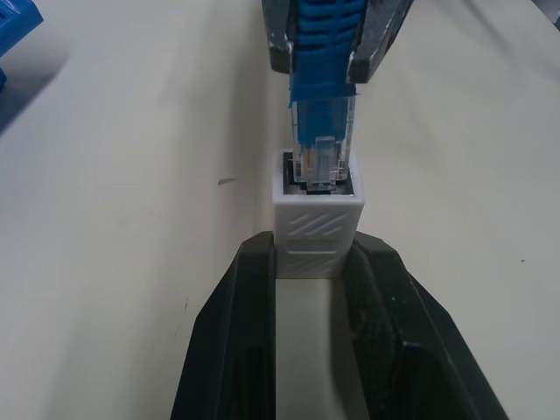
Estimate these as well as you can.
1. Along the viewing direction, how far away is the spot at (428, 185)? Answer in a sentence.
Relative to the camera, the spot at (428, 185) sits at a depth of 131 millimeters.
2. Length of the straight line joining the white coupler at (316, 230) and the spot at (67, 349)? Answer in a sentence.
A string stretched from the white coupler at (316, 230) to the spot at (67, 349) would measure 77 millimeters.
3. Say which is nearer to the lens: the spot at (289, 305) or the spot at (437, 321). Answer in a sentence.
Of the spot at (289, 305) and the spot at (437, 321), nearest the camera position is the spot at (437, 321).
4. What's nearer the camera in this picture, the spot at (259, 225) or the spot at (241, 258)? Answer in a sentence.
From the camera's viewpoint, the closer of the spot at (259, 225) and the spot at (241, 258) is the spot at (241, 258).
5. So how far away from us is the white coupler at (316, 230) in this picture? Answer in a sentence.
The distance from the camera to the white coupler at (316, 230) is 82 millimeters.
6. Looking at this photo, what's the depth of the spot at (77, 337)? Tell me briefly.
The camera depth at the spot at (77, 337) is 97 millimeters.
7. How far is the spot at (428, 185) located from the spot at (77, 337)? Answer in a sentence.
A straight line from the spot at (428, 185) to the spot at (77, 337) would be 128 millimeters long.
